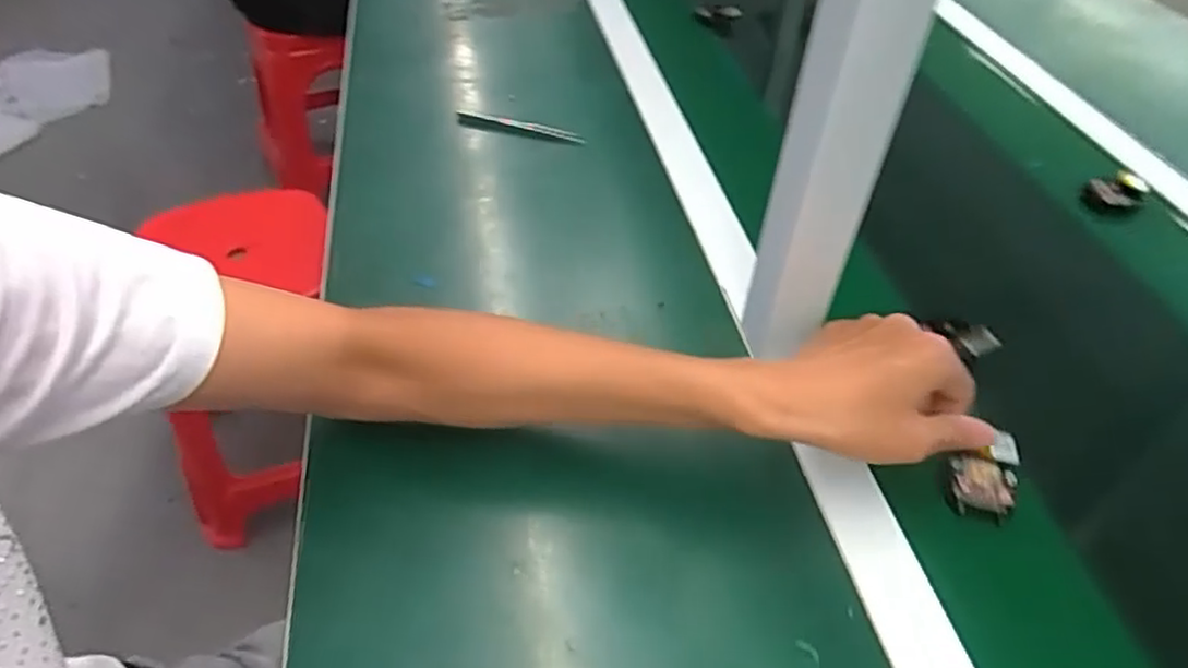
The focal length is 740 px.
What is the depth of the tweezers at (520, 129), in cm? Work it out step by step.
Edges: (456, 115), (584, 139)
Physical size across the view ≈ 12.5 cm
Size in the image = √((584 − 456)² + (139 − 115)²) = 130 px
Depth = focal length × physical size / size in the image = 740 × 12.5 / 130 = 71.2 cm
